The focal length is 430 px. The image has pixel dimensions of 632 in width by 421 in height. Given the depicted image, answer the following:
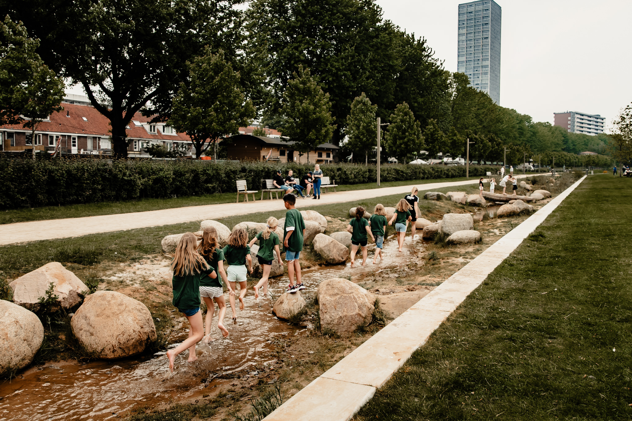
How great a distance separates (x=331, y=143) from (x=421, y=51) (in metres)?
15.4

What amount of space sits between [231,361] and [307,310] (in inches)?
70.0

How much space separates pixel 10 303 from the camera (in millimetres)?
5309

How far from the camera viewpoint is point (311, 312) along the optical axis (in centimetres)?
702

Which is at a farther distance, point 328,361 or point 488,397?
point 328,361

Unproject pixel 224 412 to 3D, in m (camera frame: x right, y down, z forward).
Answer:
(-0.87, 1.94, 4.14)

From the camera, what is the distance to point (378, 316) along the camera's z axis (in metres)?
6.35

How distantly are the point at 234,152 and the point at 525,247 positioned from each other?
33.0 metres

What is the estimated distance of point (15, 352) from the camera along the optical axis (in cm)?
500

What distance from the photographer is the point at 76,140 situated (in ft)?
151

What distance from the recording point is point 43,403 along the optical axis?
4.52 metres

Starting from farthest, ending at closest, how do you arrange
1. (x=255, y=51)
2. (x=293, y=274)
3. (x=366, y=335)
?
1. (x=255, y=51)
2. (x=293, y=274)
3. (x=366, y=335)

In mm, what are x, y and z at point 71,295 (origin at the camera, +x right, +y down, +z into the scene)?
(-3615, 1250, 6402)

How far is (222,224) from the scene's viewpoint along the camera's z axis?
10.9 m

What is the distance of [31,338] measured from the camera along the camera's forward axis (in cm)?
523

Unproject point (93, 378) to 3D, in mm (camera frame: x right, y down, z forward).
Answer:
(-2626, 1985, 5121)

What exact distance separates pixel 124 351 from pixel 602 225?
45.2 ft

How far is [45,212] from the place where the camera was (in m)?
13.6

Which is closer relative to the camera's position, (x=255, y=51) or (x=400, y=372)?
(x=400, y=372)

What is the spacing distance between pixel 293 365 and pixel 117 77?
2828cm

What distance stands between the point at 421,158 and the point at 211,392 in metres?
54.9

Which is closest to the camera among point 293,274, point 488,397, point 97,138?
point 488,397

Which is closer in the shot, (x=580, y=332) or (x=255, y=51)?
(x=580, y=332)
